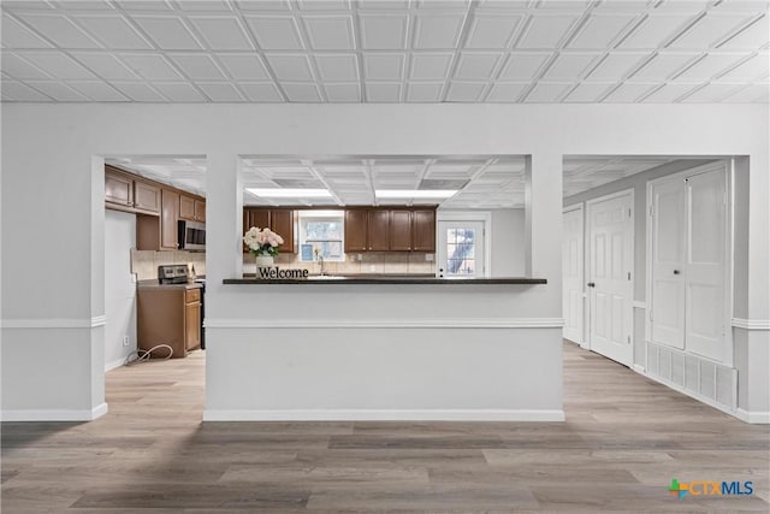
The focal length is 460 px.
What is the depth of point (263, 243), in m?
3.668
